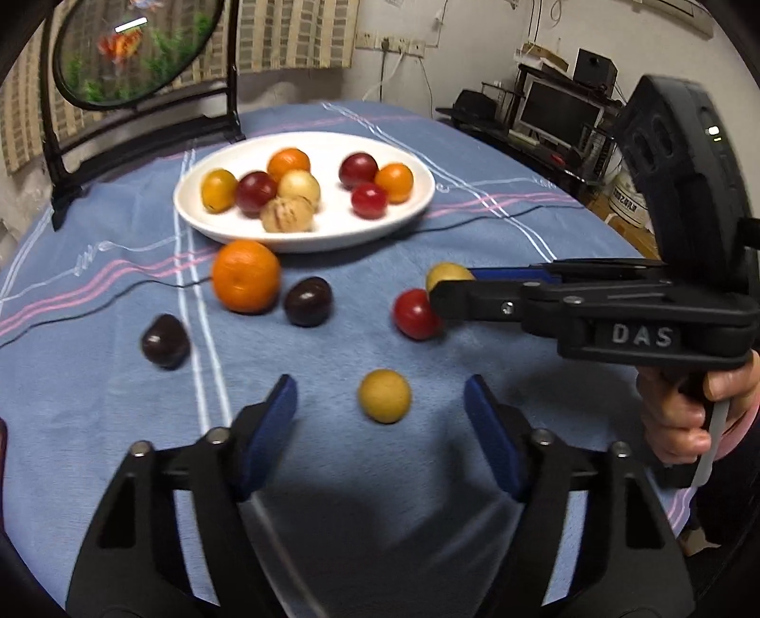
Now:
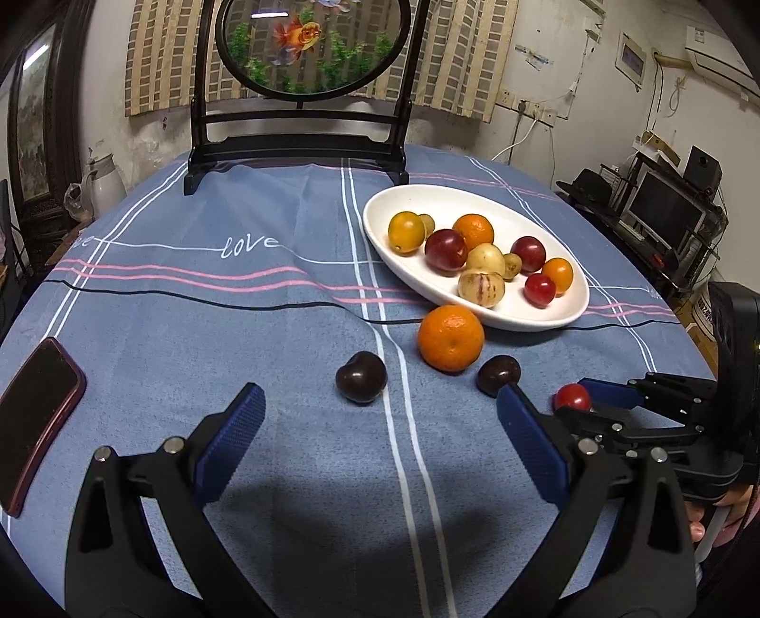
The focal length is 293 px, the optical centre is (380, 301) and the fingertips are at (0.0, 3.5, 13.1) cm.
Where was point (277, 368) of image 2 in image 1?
[111, 355]
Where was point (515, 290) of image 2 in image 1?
[343, 209]
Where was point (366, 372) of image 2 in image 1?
[162, 334]
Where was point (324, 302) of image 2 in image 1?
[139, 282]
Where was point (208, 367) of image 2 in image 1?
[68, 373]
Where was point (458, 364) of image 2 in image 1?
[254, 300]
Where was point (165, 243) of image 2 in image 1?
[39, 282]
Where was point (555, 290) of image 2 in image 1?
[389, 195]
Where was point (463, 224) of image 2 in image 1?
[274, 162]
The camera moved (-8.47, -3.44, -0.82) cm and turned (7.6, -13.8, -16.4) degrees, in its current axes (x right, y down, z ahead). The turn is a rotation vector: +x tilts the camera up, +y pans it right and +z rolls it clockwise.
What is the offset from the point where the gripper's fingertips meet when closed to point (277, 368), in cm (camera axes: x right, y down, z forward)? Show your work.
Same point in image 1: (111, 355)
Lens distortion: too large to triangulate
Depth by eye ≈ 17.3 cm
Right of the camera ≈ -6.5 cm
Down from the camera ≈ 4.2 cm
From the fingertips = (right, down, depth) − fingertips = (-6.5, 4.2, 17.3) − (0.0, 3.5, 13.1) = (-6.5, 0.7, 4.2) cm
Between the fingers? no
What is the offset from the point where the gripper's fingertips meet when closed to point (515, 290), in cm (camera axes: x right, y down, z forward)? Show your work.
Same point in image 1: (343, 209)
Lens distortion: too large to triangulate
Depth by eye ≈ 27.1 cm
Right of the camera ≈ 13.6 cm
Down from the camera ≈ -1.2 cm
From the fingertips = (right, down, depth) − fingertips = (13.6, -1.2, 27.1) − (0.0, 3.5, 13.1) = (13.6, -4.7, 14.0) cm
Between the fingers? no
